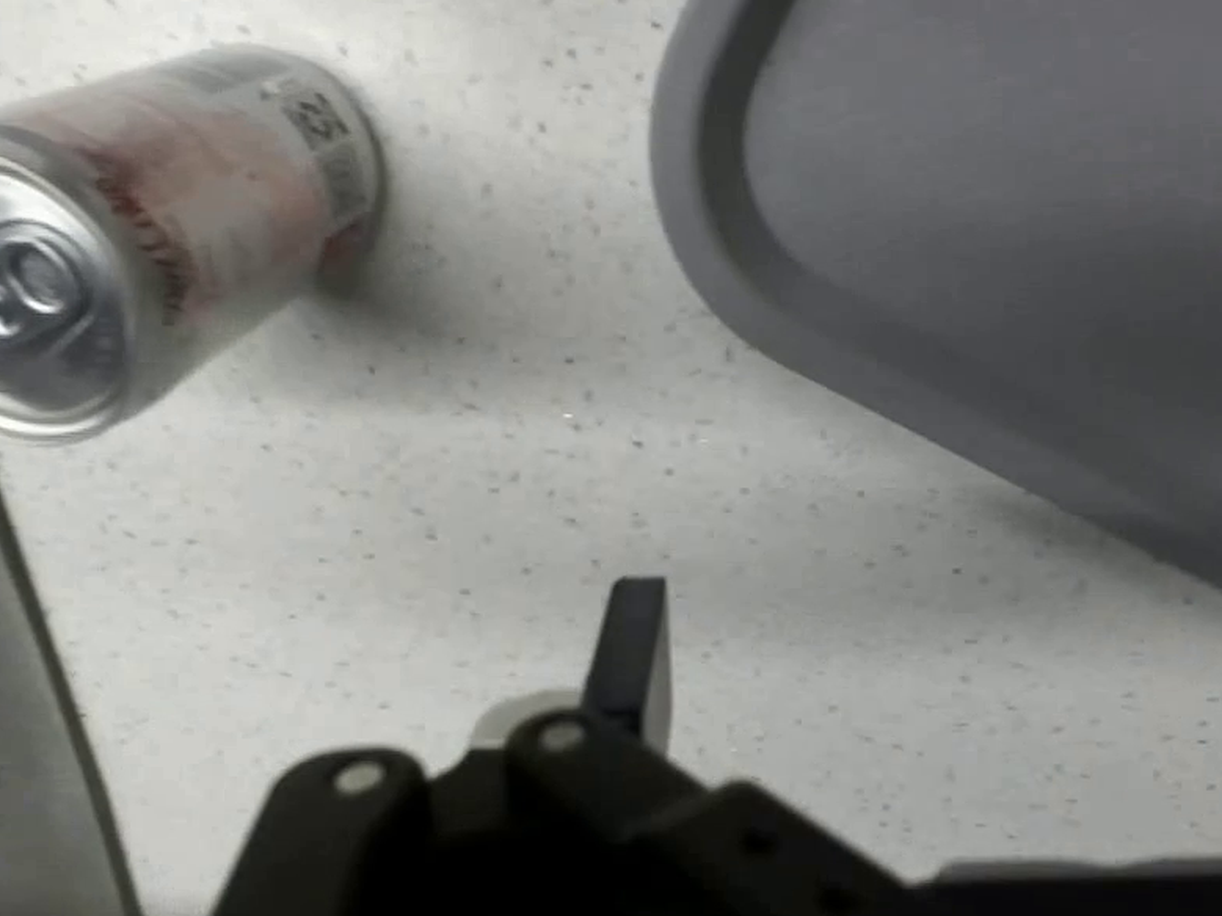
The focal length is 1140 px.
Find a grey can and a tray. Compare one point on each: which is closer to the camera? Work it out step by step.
Grey can: at (138, 232), depth ≈ 19.3 cm
Tray: at (1080, 170), depth ≈ 26.9 cm
Depths: 19.3 < 26.9
Closer to the camera: grey can
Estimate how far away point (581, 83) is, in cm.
27.1
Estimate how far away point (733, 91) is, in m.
0.261
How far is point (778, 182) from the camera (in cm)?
27.6
